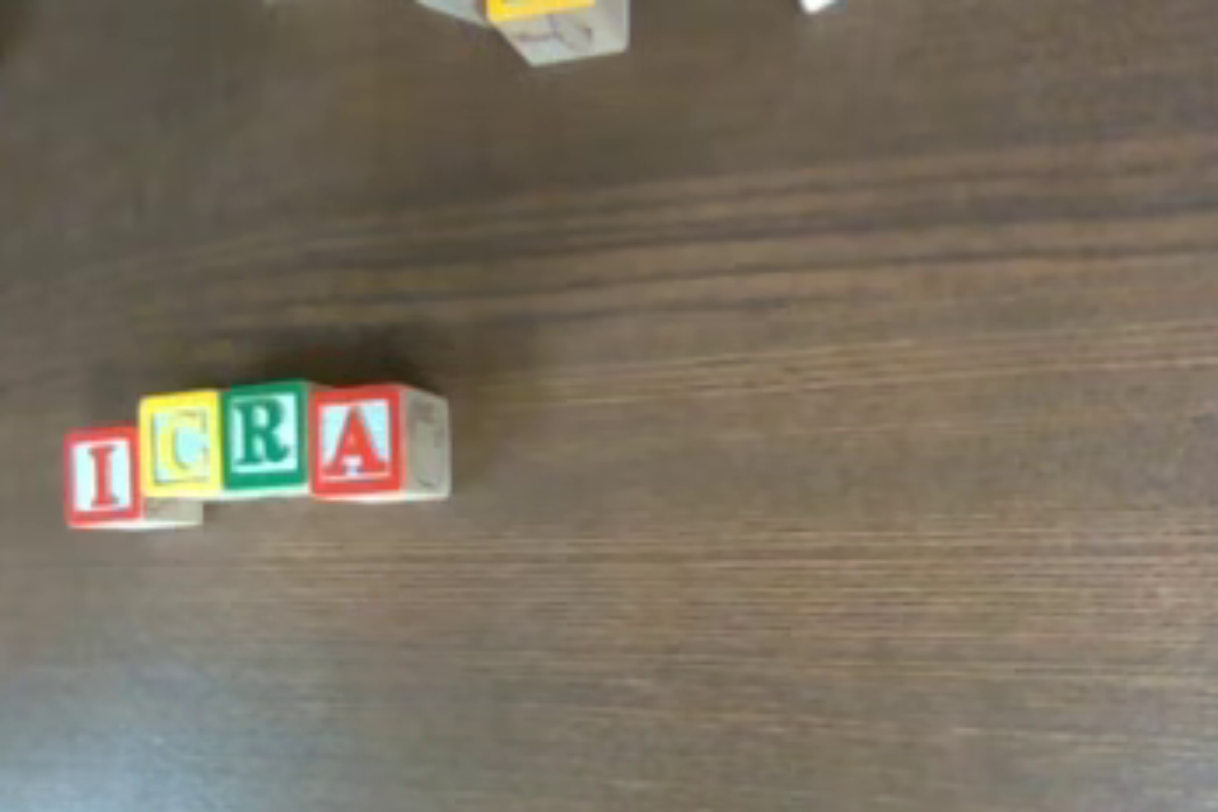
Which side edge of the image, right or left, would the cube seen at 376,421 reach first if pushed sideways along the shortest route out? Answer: left
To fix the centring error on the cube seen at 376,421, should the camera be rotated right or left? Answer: left
